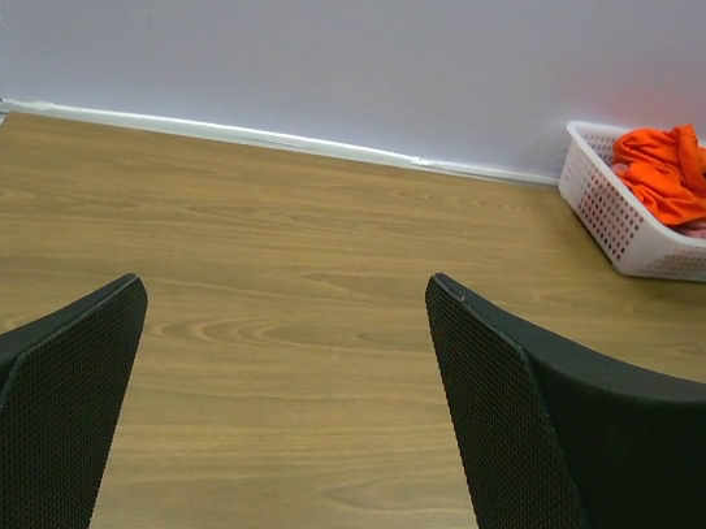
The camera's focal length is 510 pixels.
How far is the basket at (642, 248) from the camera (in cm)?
69.1
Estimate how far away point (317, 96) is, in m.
0.709
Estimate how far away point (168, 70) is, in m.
0.661
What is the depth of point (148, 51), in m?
0.641
